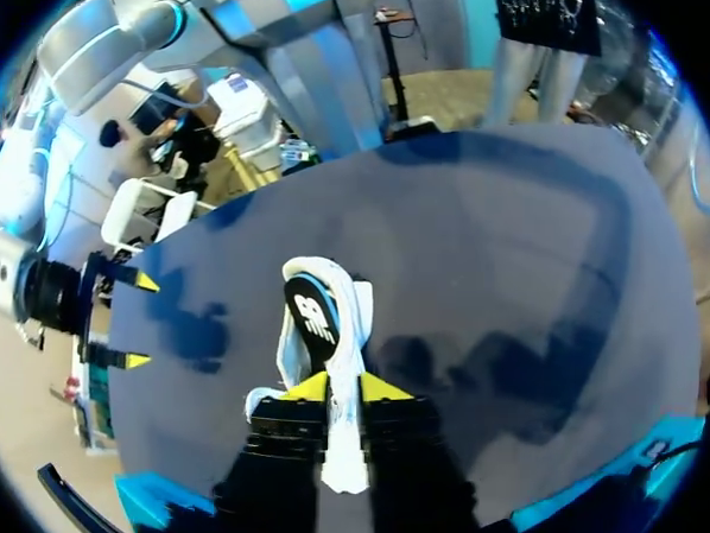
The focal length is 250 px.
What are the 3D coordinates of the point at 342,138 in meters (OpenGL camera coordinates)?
(-0.036, 0.403, -0.716)

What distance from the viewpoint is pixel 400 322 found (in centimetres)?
31.4

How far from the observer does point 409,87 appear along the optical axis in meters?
1.625

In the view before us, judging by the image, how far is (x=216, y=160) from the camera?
2.001m

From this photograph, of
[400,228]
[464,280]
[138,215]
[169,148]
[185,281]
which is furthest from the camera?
[169,148]

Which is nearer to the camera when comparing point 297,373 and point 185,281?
point 297,373

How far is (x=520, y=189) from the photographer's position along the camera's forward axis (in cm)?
32.8

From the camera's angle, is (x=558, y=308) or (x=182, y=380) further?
(x=182, y=380)

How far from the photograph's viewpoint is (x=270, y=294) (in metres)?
0.382

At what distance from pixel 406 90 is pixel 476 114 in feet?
1.988

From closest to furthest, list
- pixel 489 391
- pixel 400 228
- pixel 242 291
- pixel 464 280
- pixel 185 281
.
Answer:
pixel 489 391
pixel 464 280
pixel 400 228
pixel 242 291
pixel 185 281

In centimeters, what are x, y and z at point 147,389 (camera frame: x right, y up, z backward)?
(-50.0, -29.4, -39.6)

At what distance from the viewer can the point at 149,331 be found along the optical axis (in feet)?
1.481

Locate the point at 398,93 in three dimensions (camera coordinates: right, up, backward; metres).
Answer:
(0.220, 0.851, -1.006)

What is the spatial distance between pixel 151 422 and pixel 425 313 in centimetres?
65.8

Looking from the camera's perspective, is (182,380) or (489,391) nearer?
(489,391)

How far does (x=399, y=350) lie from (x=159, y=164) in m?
2.200

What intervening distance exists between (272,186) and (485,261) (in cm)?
40.9

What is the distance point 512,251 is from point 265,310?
1.248 feet

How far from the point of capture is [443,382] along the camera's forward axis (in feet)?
0.890

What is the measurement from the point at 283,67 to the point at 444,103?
1455mm

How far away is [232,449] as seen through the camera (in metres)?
0.302

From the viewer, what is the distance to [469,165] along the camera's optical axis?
1.203ft
